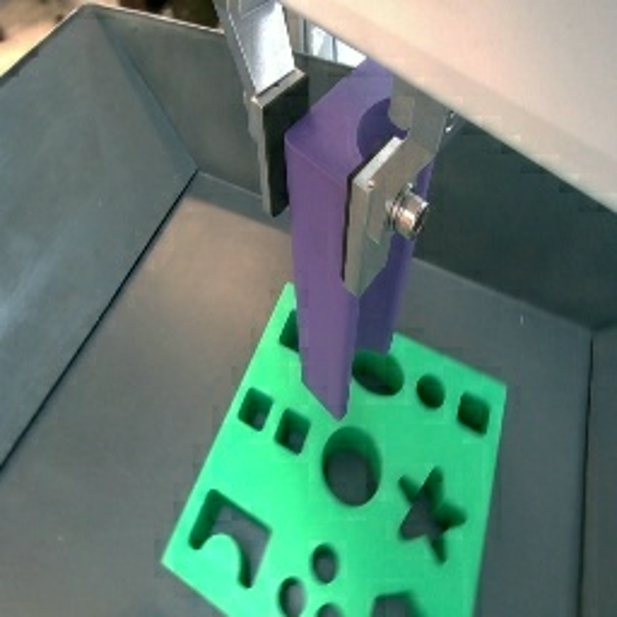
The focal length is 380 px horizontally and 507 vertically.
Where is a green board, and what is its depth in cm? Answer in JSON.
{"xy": [295, 509], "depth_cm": 31.3}
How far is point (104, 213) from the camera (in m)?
0.474
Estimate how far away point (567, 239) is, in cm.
38.1
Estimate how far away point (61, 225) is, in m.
0.442
